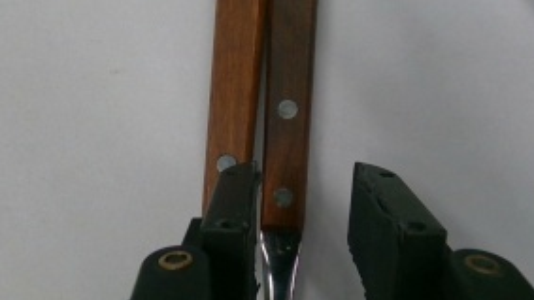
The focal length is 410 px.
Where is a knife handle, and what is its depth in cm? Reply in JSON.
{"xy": [240, 16], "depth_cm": 12.7}
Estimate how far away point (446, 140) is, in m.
0.129
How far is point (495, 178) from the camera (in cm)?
12.7
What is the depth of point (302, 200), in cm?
12.6
